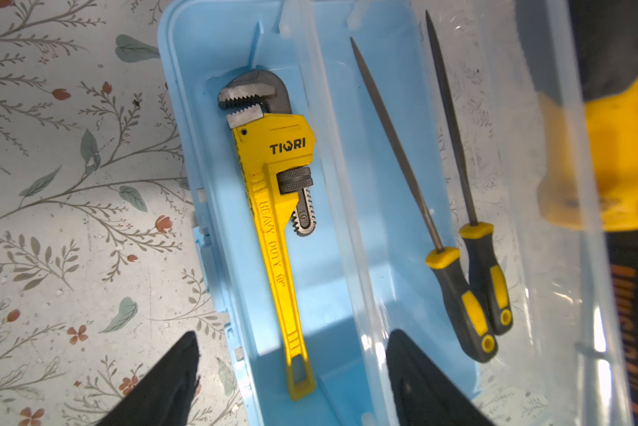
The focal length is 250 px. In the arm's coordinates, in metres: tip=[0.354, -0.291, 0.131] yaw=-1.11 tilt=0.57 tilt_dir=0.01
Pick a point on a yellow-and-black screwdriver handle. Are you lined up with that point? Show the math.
Yellow-and-black screwdriver handle: at (466, 314)
Going straight down, the gripper lands at: (251, 272)
Offset right in the image ≈ 0.110 m
Offset up in the image ≈ -0.008 m
Image right, in the arm's axes = (cos(yaw), sin(yaw)) = (cos(-1.11), sin(-1.11)) = (0.445, -0.896)
Image up, in the arm's axes = (-sin(yaw), cos(yaw)) = (0.896, 0.445)
Move = offset right * image right + offset up * image up = 0.110 * (0.445, -0.896) + (-0.008) * (0.896, 0.445) = (0.042, -0.102) m
Goal = tip + move = (0.354, -0.291) + (0.042, -0.102) = (0.396, -0.393) m
Distance to move = sqrt(0.042^2 + (-0.102)^2) = 0.110 m
Lined up (within 0.02 m)? 0.110 >= 0.02, so no
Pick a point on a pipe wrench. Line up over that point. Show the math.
Pipe wrench: at (273, 135)
Going straight down, the gripper lands at: (251, 272)
Offset right in the image ≈ 0.012 m
Offset up in the image ≈ 0.098 m
Image right, in the arm's axes = (cos(yaw), sin(yaw)) = (cos(-1.11), sin(-1.11)) = (0.445, -0.896)
Image up, in the arm's axes = (-sin(yaw), cos(yaw)) = (0.896, 0.445)
Move = offset right * image right + offset up * image up = 0.012 * (0.445, -0.896) + 0.098 * (0.896, 0.445) = (0.093, 0.033) m
Goal = tip + move = (0.354, -0.291) + (0.093, 0.033) = (0.447, -0.258) m
Distance to move = sqrt(0.093^2 + 0.033^2) = 0.099 m
Lined up to begin with (within 0.02 m)? 0.099 >= 0.02, so no
